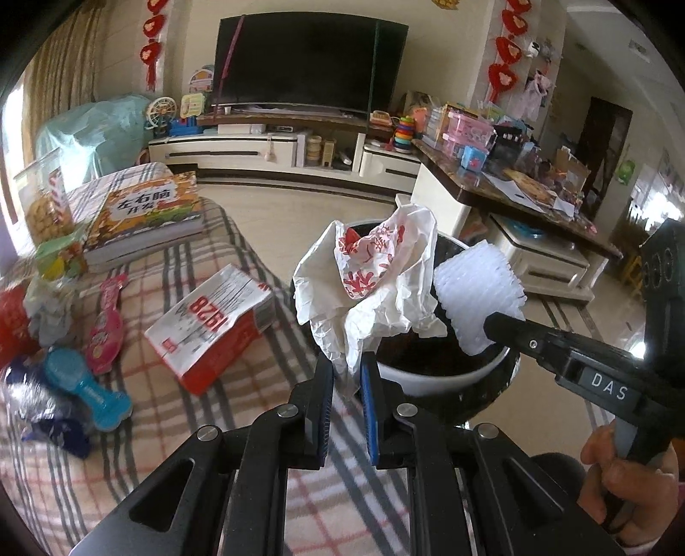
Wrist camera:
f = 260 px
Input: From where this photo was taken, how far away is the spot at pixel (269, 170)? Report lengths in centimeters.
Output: Roughly 148.3 centimeters.
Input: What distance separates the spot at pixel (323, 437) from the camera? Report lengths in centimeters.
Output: Around 7.4 centimeters.
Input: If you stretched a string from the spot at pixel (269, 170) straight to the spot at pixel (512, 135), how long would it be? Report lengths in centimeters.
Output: Roughly 142.1 centimeters in a straight line.
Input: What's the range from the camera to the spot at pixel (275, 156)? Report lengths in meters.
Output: It's roughly 1.423 meters from the lens.
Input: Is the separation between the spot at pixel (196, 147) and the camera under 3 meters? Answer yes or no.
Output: yes
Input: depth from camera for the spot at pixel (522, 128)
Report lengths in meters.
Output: Approximately 0.928 meters.
